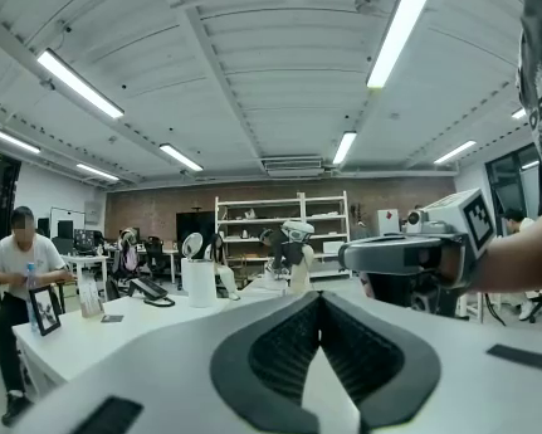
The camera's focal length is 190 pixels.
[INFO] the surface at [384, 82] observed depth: 54 in.
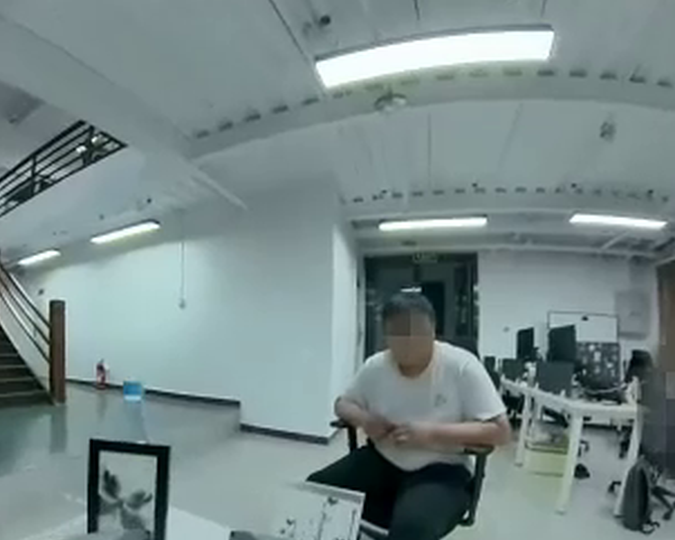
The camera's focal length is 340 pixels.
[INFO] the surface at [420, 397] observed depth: 52 in.
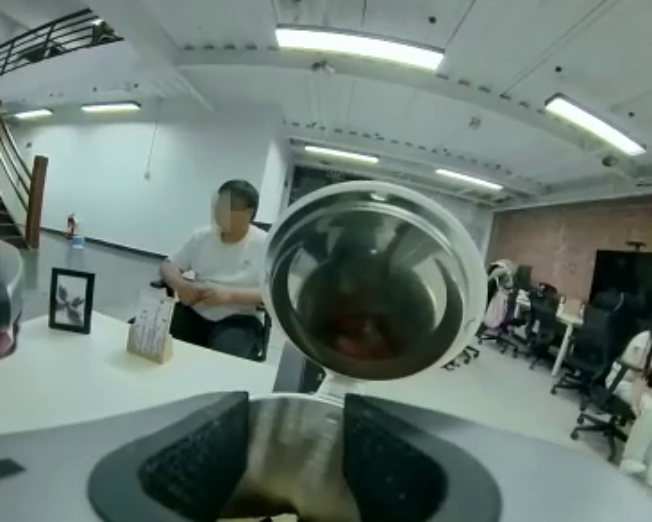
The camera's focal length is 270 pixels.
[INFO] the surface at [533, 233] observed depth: 168 in.
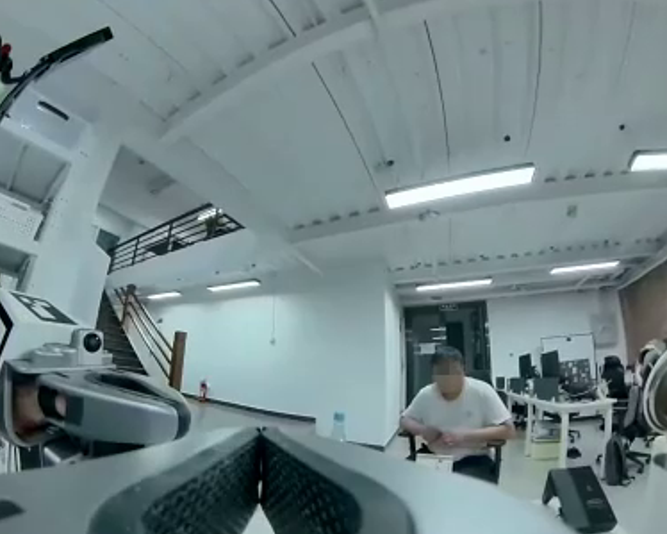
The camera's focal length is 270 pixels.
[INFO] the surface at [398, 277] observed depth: 193 in.
